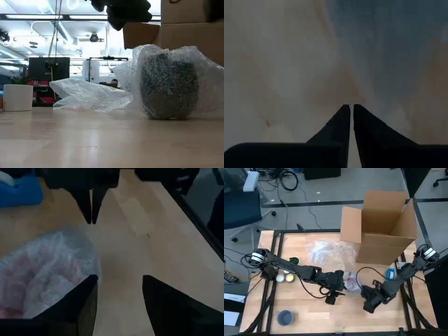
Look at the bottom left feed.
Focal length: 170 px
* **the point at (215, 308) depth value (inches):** 10.3
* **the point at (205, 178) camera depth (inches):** 62.9
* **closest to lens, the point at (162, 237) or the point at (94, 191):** point at (94, 191)
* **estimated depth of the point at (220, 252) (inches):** 12.4
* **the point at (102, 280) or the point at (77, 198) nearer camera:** point at (77, 198)
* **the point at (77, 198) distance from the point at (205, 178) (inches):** 68.8
